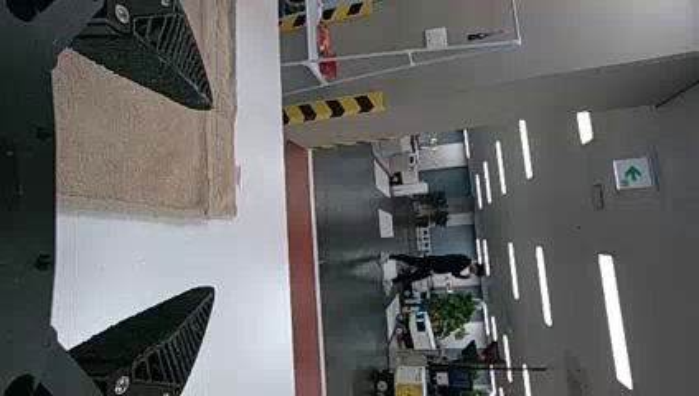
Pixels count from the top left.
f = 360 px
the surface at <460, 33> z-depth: 7 feet
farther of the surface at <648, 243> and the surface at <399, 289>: the surface at <399, 289>
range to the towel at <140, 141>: 1 foot
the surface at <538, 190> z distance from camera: 19 feet
